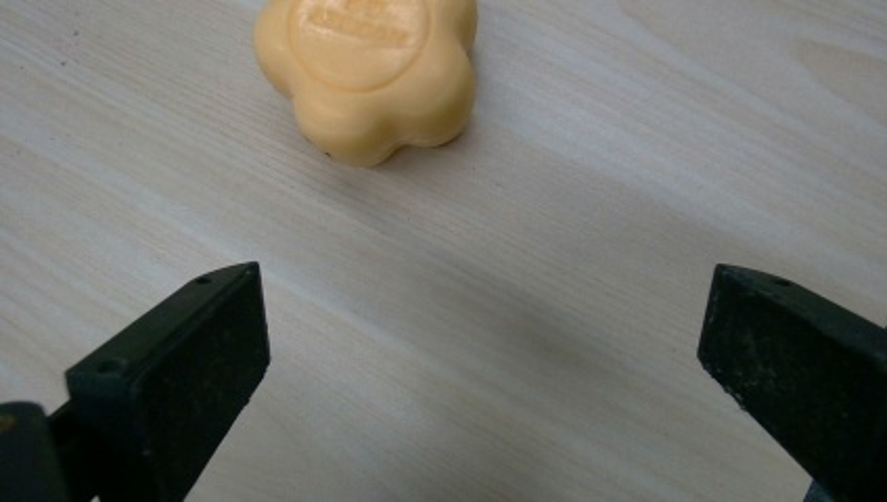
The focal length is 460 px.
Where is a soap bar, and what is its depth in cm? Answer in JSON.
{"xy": [365, 57], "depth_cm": 11.9}
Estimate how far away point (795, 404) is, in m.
0.070
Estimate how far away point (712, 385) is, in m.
0.140
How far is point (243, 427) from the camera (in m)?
0.152
